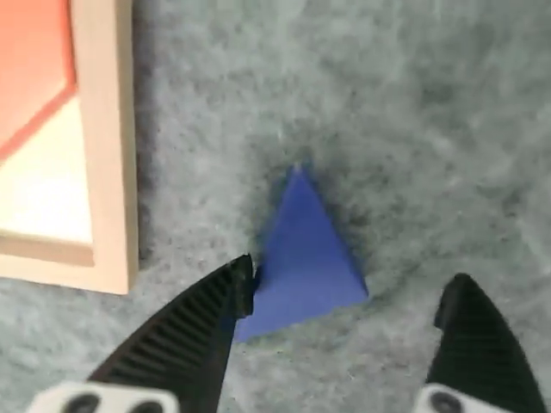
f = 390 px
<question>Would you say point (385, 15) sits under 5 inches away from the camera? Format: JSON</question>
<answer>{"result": true}</answer>
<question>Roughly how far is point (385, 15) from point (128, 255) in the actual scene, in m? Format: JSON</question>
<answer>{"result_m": 0.094}</answer>
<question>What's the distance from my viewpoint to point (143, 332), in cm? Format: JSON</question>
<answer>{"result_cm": 9.1}</answer>
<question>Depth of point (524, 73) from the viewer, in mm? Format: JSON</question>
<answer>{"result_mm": 93}</answer>
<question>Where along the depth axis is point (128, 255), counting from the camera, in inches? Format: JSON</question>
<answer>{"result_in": 4.6}</answer>
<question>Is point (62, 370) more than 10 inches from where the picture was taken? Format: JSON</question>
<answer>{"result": false}</answer>
